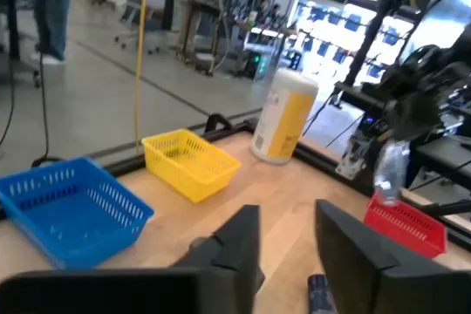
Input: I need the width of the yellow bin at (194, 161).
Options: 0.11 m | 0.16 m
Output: 0.16 m
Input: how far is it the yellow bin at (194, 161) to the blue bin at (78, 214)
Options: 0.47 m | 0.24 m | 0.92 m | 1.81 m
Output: 0.24 m
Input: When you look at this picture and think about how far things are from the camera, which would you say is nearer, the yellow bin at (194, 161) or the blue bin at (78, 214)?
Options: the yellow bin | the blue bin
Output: the blue bin
